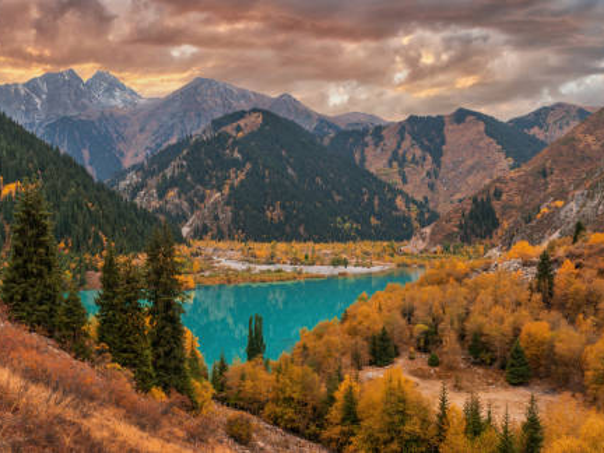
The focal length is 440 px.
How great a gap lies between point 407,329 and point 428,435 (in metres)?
31.4

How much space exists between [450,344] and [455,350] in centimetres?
111

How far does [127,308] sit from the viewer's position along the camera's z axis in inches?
1470

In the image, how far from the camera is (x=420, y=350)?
7370cm

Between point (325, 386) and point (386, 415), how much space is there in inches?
490

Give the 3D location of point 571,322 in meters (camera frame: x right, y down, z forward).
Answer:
(43.91, 15.65, 72.09)

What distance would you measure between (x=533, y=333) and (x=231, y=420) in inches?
1736

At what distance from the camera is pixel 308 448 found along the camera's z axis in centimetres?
4729

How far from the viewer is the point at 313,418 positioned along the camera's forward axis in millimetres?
53959

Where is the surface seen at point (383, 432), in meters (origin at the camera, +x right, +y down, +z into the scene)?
(8.40, 21.24, 45.21)

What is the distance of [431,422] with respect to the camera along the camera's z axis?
44770 millimetres

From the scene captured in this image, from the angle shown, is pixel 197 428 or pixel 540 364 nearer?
pixel 197 428

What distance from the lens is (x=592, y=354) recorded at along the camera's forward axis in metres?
52.6

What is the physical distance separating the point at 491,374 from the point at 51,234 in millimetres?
59280

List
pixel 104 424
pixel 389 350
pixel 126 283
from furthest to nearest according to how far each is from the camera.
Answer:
pixel 389 350, pixel 126 283, pixel 104 424

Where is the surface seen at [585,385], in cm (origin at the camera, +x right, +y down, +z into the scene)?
(3509, 1969, 5478)

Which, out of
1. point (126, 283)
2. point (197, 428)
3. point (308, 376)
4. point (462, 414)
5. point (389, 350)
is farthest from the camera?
point (389, 350)

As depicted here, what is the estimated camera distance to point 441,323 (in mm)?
73061

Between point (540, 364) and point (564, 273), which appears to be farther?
point (564, 273)

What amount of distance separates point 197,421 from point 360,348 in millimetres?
38969

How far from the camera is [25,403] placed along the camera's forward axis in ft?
44.7

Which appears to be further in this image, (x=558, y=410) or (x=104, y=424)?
(x=558, y=410)

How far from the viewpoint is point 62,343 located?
116 feet
